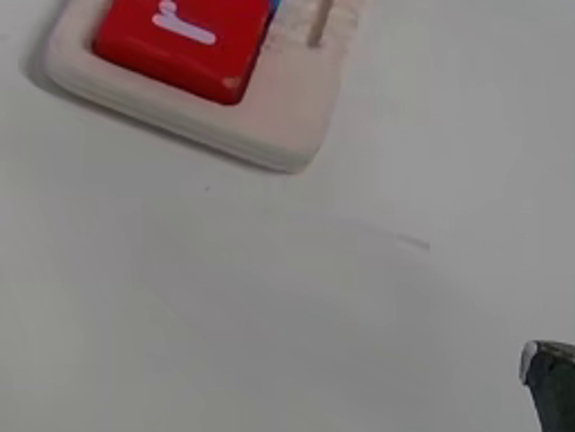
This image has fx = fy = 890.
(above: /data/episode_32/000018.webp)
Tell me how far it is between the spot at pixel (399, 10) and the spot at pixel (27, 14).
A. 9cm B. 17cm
A
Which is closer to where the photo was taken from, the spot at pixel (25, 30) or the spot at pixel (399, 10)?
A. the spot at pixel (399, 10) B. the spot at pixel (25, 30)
B
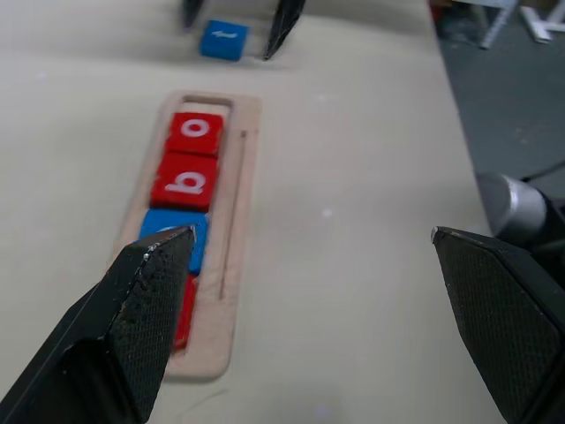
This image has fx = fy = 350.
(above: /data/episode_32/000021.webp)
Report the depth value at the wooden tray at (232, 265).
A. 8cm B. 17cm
B
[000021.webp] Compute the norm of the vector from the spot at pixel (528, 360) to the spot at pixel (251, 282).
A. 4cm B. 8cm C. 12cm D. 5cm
C
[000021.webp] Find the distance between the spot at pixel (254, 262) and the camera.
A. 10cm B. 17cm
B
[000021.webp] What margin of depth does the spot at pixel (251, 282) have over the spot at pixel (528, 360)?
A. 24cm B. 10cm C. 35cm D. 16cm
B
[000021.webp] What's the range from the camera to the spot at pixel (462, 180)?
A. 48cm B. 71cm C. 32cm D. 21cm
D
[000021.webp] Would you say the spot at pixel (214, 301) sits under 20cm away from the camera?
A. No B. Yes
B
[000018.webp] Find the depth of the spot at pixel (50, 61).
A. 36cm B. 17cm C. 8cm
B
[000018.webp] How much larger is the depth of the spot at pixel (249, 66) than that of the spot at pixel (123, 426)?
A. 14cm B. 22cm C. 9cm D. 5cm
D
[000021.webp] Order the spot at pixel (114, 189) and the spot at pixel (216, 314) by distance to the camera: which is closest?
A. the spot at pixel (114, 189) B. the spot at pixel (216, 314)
B
